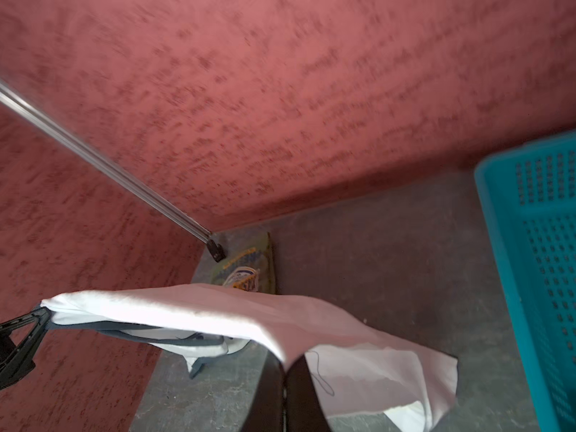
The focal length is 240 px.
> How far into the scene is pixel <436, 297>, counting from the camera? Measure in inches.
16.3 inches
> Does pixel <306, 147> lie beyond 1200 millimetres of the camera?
No
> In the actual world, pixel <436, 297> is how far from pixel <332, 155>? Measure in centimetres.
33.2 centimetres
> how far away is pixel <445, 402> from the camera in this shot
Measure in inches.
13.2 inches
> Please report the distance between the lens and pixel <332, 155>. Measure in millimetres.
564 millimetres
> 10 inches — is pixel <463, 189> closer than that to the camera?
No
